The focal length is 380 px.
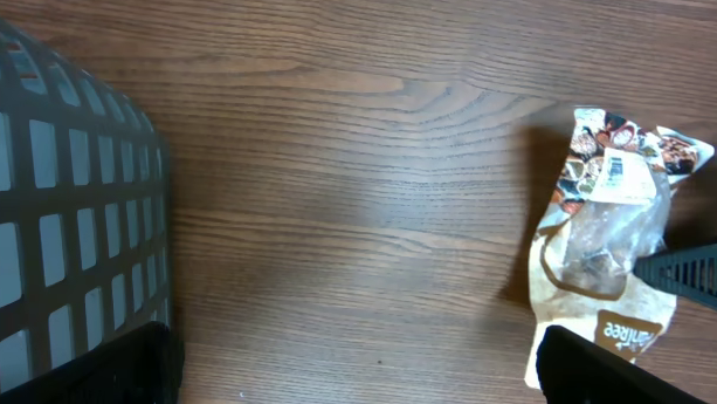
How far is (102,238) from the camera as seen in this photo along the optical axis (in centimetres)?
17.9

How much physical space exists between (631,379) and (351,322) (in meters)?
0.273

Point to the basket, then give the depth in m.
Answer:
[53, 217], 0.143 m

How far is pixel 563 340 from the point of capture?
84mm

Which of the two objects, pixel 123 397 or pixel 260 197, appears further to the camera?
pixel 260 197

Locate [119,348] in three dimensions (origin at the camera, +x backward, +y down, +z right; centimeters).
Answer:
(-7.7, 3.0, -4.9)

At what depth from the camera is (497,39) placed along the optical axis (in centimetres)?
31.0

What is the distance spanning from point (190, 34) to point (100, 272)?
202mm

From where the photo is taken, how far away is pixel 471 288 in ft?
1.070

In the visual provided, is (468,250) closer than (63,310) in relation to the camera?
No

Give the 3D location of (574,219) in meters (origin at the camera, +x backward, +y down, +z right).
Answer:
(-0.297, 0.014, 0.170)

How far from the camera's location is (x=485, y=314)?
329 millimetres

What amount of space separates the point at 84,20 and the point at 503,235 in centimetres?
37.5

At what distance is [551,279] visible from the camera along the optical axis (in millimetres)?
300

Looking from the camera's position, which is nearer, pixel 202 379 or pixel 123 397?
pixel 123 397

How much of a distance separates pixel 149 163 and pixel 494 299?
0.288m

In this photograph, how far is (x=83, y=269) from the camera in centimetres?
16.2

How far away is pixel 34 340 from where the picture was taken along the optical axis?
0.431ft
